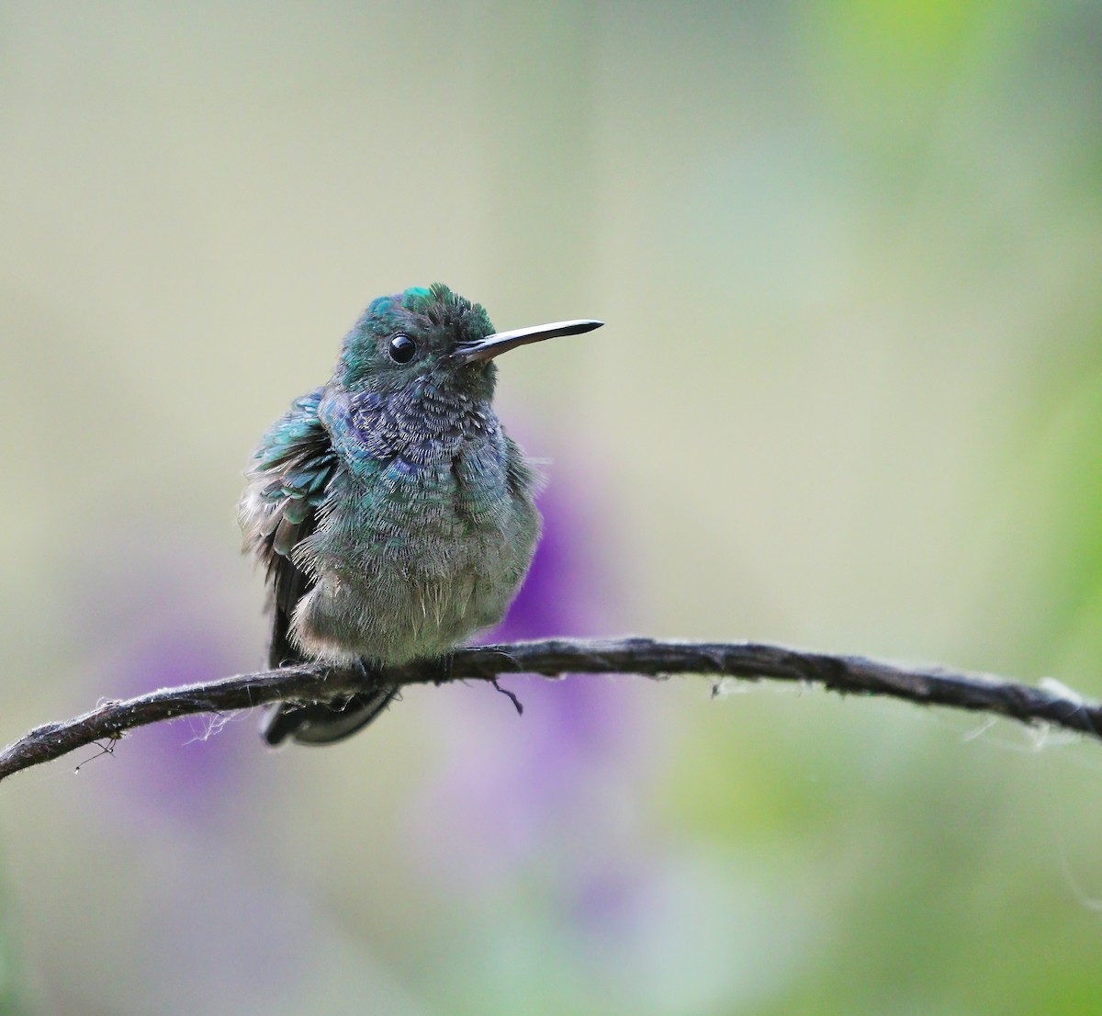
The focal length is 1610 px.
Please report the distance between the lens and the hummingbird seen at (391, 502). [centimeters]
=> Somewhere near 19.4 centimeters.
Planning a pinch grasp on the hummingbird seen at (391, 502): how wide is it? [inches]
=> About 1.4 inches.
